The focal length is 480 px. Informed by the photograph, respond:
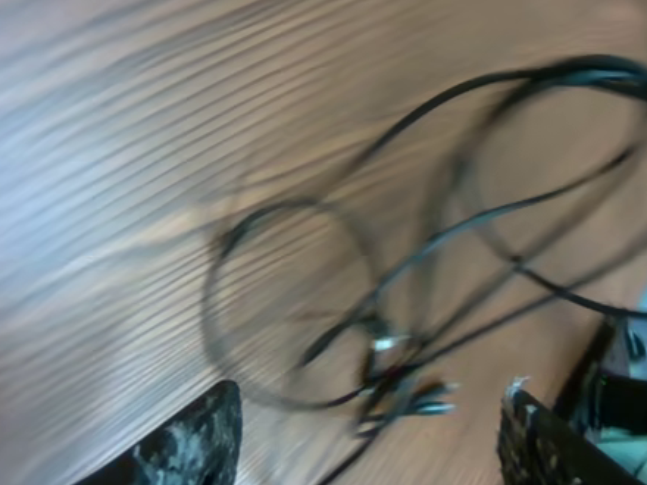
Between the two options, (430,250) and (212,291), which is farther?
(430,250)

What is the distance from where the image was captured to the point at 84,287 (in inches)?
9.33

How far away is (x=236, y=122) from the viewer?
0.288 meters

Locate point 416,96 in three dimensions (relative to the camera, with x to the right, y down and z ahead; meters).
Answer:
(0.078, -0.121, 0.388)

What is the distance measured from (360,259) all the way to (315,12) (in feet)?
0.570

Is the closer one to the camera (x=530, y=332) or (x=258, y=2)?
(x=258, y=2)

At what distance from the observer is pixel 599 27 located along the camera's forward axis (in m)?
0.636

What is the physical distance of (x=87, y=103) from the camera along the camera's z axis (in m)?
0.242

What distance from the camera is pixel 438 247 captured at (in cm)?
39.7

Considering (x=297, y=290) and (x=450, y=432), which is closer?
(x=297, y=290)

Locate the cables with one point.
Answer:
(387, 381)

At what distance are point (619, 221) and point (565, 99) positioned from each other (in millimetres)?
216

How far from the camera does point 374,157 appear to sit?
35.6 centimetres

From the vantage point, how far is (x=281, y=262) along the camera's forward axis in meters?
0.303

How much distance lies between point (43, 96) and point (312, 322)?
189mm

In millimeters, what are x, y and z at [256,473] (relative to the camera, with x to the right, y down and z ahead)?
(-38, 136, 286)

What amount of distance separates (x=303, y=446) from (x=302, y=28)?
0.273 meters

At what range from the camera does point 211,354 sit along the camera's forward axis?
0.273 meters
